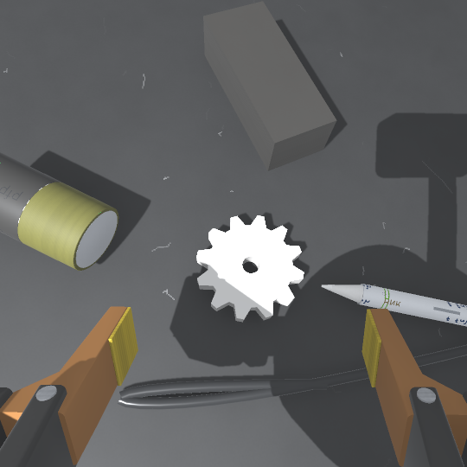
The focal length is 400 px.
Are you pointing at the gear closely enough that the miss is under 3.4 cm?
yes

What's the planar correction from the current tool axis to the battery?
left: 9.2 cm, up: 3.0 cm

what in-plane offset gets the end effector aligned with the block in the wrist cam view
right: 0.4 cm, up: 7.6 cm

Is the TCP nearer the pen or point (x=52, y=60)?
the pen

